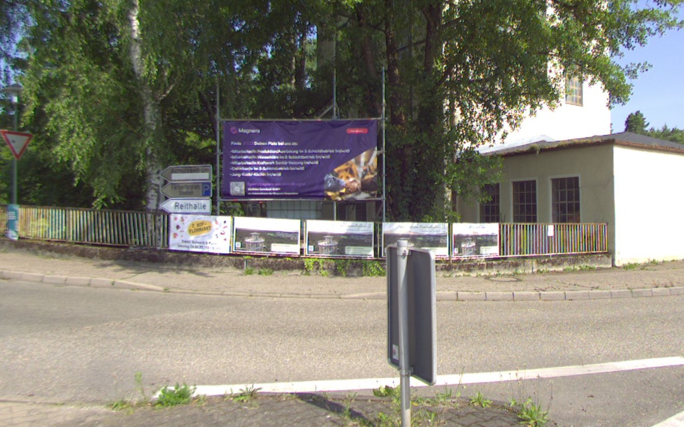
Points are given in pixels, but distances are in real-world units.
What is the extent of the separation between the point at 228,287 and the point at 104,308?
226cm

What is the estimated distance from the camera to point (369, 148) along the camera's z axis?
1166 cm

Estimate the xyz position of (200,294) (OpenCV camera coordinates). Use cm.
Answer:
(-238, 132, 935)

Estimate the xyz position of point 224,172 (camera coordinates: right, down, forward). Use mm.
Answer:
(-2532, -856, 11975)

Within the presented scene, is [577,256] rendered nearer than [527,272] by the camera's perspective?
No

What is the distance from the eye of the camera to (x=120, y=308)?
7.93m

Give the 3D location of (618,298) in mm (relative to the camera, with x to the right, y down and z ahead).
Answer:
(4935, 1458, 9049)

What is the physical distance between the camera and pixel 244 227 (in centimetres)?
1150

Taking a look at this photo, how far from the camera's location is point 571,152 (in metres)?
15.2

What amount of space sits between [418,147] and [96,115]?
7.85 m

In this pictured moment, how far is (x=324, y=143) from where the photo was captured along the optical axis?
1175cm

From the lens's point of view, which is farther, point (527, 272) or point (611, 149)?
point (611, 149)

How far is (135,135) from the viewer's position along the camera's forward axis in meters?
13.4

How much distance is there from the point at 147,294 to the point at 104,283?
121cm

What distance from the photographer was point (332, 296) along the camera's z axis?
29.5 feet

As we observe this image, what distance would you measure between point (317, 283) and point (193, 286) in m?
2.18

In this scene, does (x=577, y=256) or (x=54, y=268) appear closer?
(x=54, y=268)

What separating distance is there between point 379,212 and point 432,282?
99.9 inches

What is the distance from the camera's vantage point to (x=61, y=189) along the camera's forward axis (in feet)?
75.0

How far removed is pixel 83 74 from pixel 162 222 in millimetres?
3611

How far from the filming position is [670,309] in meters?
7.90

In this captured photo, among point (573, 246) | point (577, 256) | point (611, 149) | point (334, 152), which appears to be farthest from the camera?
point (573, 246)

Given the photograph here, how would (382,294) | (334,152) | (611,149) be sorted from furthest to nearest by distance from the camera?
(611,149) → (334,152) → (382,294)
